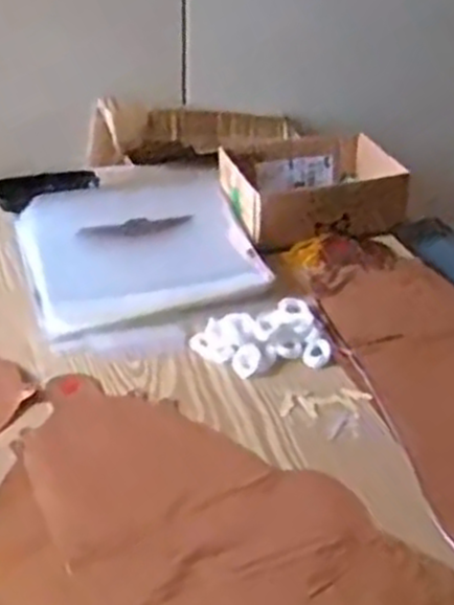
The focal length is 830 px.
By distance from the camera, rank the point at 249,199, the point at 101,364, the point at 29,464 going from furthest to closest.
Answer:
the point at 249,199 → the point at 101,364 → the point at 29,464

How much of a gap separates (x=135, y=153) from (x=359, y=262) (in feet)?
1.118

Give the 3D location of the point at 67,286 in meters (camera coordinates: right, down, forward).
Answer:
(-0.154, -0.018, 0.831)

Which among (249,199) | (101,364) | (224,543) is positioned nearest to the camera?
(224,543)

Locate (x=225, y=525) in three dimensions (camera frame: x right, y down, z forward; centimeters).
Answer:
(0.0, 15.3, 60.8)

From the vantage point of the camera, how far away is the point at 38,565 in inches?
23.20

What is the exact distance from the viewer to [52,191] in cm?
98.0

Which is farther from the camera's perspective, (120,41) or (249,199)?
(120,41)

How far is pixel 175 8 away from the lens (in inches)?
40.04

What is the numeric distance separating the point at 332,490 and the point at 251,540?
78mm

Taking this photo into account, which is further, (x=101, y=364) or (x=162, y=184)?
(x=162, y=184)

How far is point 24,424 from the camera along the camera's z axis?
2.269 feet

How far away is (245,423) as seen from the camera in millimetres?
701

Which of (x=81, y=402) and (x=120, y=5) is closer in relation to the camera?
(x=81, y=402)

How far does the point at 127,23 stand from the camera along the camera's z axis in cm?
102.7

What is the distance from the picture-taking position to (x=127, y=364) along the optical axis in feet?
2.477

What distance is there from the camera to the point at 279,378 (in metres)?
0.745

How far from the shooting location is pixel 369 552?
58.9 cm

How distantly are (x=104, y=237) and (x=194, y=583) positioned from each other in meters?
0.425

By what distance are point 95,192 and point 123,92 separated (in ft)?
0.555

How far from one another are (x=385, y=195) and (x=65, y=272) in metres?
0.359

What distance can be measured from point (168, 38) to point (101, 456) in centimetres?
58.7

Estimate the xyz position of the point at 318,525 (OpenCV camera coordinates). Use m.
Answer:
(0.066, 0.156, 0.608)
